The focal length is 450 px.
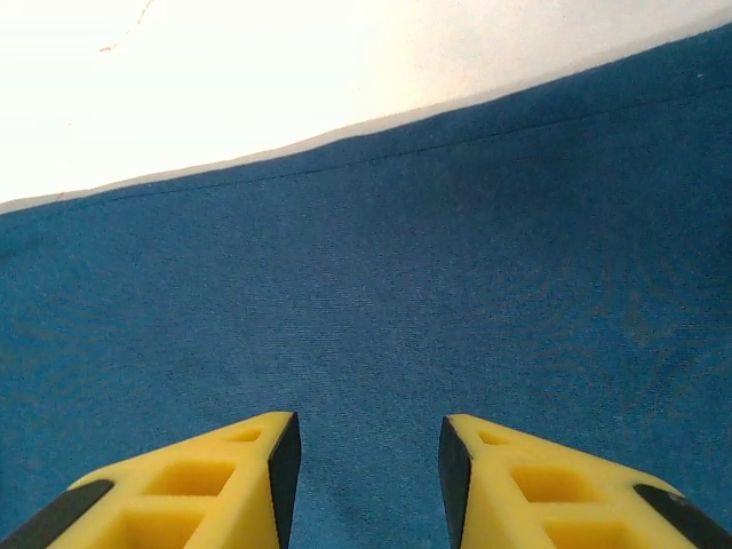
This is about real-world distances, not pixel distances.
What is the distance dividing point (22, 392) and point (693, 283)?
30.1cm

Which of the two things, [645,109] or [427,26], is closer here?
[645,109]

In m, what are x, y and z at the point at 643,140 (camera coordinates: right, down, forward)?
(0.078, -0.037, 0.124)

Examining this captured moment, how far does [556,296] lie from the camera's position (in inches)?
5.34

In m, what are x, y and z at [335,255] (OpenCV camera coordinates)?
(-0.010, -0.007, 0.163)

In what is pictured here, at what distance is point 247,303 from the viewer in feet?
0.59

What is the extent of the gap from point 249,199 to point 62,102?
0.388 feet

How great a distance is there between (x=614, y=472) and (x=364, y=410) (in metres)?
0.10

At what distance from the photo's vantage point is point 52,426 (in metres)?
0.23

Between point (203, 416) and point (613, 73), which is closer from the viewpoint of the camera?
point (613, 73)

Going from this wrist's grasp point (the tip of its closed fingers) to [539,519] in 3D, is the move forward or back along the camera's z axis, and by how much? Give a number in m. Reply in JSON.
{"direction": "back", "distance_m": 0.037}

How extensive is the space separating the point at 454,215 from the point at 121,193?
15.0 centimetres

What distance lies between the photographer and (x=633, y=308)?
5.03 inches

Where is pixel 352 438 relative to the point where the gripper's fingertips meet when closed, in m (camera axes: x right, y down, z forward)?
(-0.005, 0.027, 0.071)

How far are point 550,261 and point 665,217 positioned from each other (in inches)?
1.25

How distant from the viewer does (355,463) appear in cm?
16.5

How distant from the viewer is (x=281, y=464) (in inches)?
3.12

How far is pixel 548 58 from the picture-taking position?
5.20 inches

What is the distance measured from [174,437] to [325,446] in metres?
0.08

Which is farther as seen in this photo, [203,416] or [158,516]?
[203,416]

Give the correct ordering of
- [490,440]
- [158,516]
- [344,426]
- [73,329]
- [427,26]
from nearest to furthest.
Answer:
[158,516] < [490,440] < [427,26] < [344,426] < [73,329]

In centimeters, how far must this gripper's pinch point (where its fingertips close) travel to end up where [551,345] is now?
7.2

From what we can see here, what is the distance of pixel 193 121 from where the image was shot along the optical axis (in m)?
0.18

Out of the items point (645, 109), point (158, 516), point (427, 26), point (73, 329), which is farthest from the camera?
point (73, 329)

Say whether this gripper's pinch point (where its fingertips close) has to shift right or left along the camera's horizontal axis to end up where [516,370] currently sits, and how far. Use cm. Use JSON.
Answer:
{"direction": "right", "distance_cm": 4.7}

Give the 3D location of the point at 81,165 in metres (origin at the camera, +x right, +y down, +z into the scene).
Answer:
(-0.133, -0.052, 0.210)

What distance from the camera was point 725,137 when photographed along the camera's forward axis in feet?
0.38
